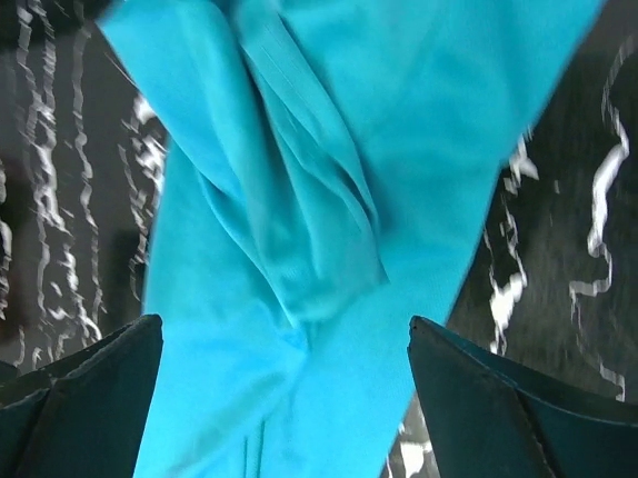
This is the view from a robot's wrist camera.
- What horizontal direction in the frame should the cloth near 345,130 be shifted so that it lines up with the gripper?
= left
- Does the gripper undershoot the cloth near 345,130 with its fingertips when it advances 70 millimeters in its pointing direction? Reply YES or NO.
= YES
